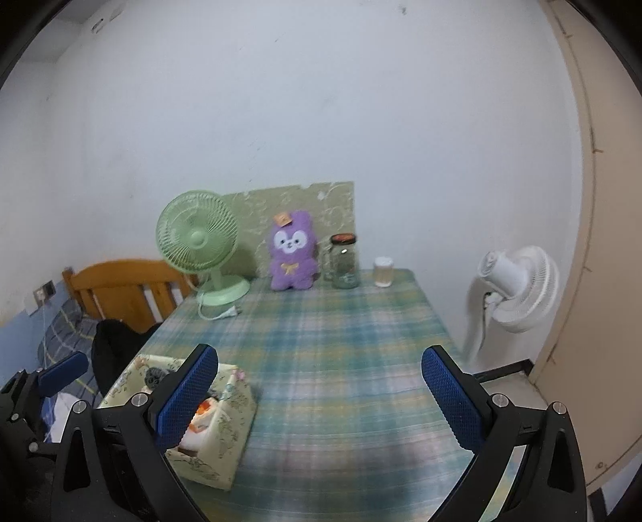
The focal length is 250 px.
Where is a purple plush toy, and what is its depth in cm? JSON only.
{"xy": [291, 243], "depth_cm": 68.0}
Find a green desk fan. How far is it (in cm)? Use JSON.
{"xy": [197, 229], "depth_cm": 53.7}
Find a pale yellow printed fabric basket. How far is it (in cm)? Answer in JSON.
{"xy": [215, 464], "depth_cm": 19.0}
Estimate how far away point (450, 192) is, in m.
0.670
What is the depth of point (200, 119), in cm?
59.4
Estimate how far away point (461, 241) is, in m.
0.733
